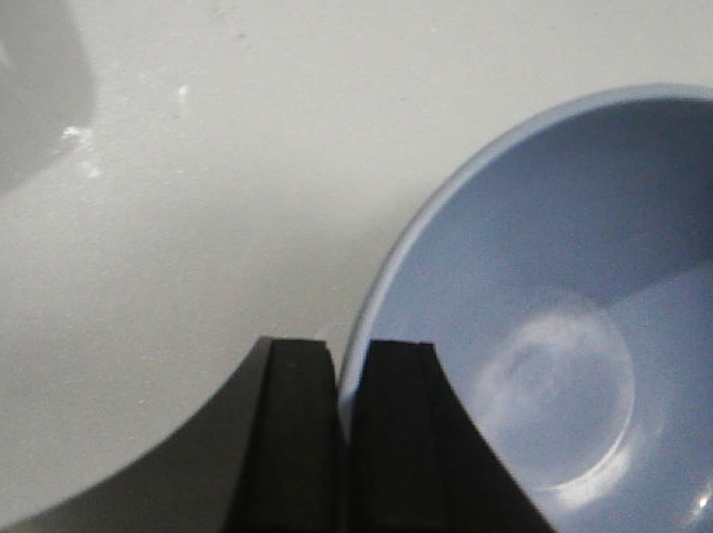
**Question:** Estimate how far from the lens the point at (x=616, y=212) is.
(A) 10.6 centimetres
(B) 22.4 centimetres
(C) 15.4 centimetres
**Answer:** (C) 15.4 centimetres

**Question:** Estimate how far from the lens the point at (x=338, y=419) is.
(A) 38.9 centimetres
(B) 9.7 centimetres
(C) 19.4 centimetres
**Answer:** (B) 9.7 centimetres

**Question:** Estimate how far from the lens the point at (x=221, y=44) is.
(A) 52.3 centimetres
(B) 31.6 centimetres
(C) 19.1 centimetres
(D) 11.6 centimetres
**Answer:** (B) 31.6 centimetres

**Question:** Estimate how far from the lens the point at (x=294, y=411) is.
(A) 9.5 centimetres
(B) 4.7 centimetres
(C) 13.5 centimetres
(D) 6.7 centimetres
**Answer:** (A) 9.5 centimetres

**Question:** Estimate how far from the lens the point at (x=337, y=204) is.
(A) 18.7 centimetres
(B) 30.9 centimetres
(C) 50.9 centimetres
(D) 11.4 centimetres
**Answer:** (B) 30.9 centimetres

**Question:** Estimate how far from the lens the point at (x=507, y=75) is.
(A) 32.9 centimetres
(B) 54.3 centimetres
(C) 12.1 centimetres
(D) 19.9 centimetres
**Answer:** (A) 32.9 centimetres

